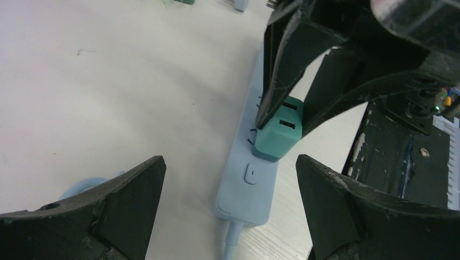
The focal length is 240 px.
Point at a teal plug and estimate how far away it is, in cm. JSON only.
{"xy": [276, 137], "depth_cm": 17.4}
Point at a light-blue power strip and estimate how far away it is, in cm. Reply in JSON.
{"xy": [244, 195], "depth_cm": 18.6}
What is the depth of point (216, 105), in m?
0.26
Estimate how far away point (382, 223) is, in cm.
6.4
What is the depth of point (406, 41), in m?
0.10
